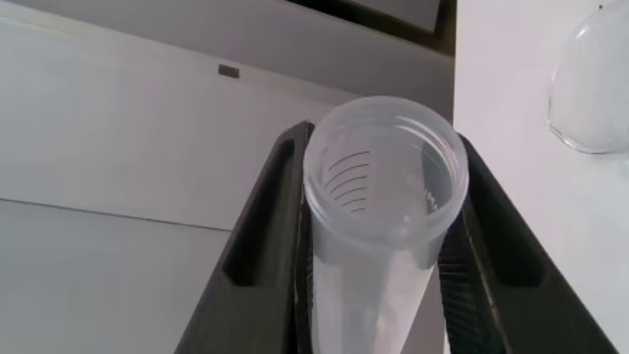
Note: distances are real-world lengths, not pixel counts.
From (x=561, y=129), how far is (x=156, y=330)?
104.9 cm

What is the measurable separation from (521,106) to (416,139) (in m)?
0.35

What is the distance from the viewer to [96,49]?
0.87 meters

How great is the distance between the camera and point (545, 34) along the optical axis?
0.40 meters

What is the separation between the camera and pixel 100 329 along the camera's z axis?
105.0cm

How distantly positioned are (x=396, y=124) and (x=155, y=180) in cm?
101.6

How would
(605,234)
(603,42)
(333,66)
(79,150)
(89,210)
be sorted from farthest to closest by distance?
(333,66) > (89,210) > (79,150) > (605,234) > (603,42)

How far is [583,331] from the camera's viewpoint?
7.1cm

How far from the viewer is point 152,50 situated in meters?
0.90

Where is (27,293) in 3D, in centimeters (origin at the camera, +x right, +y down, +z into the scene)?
(-61.3, 24.9, 100.8)

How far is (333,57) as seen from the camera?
123.0cm

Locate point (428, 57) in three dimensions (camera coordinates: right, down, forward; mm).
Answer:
(329, -345, 1315)

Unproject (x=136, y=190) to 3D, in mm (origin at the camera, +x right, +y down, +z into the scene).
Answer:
(-401, 30, 1054)

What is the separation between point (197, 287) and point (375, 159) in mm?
1092

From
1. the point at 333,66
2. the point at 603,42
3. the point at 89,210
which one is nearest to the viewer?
the point at 603,42

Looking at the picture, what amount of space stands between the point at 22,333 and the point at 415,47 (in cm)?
117.9

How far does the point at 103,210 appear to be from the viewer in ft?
3.50

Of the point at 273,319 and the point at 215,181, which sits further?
the point at 215,181

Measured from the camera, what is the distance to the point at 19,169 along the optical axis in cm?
97.6

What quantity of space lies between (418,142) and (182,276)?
43.08 inches

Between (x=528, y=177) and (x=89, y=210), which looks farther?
(x=89, y=210)

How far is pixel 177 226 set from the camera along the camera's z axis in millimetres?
1124
